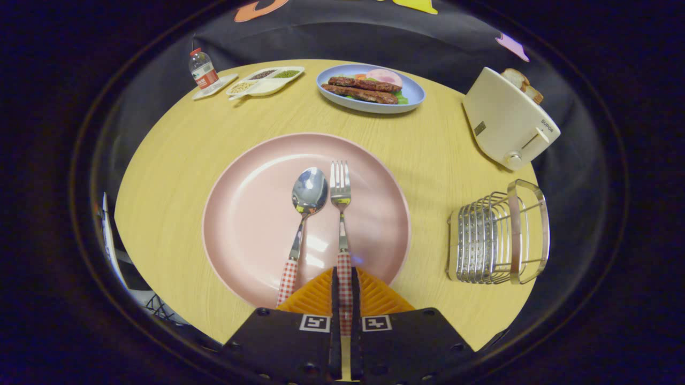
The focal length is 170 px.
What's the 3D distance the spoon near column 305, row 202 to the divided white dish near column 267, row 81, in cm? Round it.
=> 32
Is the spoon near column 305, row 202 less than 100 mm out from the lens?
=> no
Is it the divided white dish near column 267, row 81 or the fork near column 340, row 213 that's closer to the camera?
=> fork
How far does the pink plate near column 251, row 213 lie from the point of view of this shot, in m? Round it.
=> 0.16
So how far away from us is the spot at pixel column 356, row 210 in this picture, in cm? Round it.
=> 17
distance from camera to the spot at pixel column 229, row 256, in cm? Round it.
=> 13
